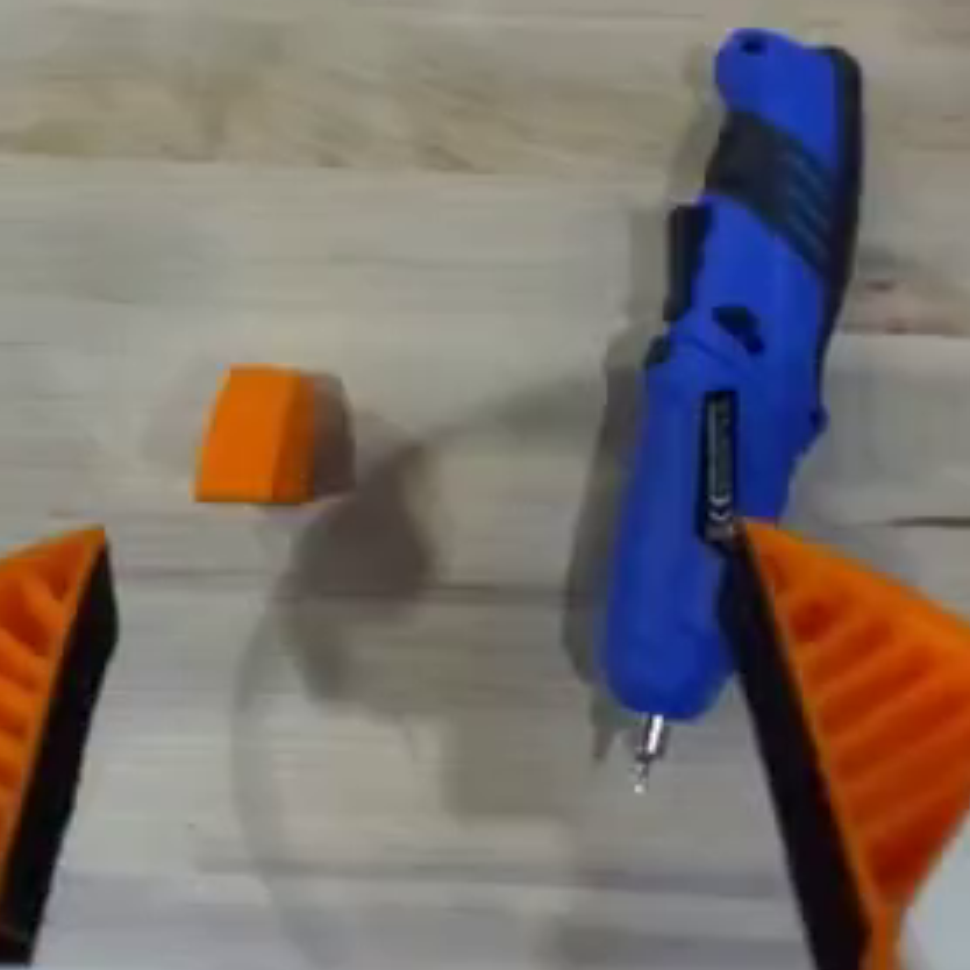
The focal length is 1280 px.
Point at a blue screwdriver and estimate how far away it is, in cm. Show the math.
Position in the image: (769, 225)
Endpoints: (677, 718), (794, 45)
Apparent size = sqrt((794 - 677)**2 + (718 - 45)**2) = 683 px
Real size ~ 19.9 cm
Distance = focal length * real size / apparent size = 1280 * 19.9 / 683 = 37.3 cm
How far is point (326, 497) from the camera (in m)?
0.41
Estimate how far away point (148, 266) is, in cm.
41.2
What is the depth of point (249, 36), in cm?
41.2
